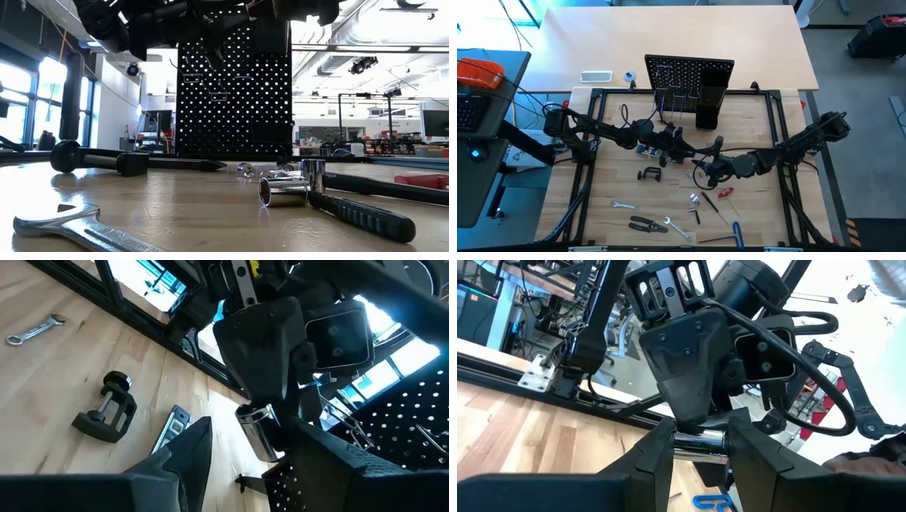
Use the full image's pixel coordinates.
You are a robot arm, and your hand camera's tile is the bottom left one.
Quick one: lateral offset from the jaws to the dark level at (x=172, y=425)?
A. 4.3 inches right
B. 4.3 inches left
B
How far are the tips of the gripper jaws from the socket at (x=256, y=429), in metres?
0.005 metres.
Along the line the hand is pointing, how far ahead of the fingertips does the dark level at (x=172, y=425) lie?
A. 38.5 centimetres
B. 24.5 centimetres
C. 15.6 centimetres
B
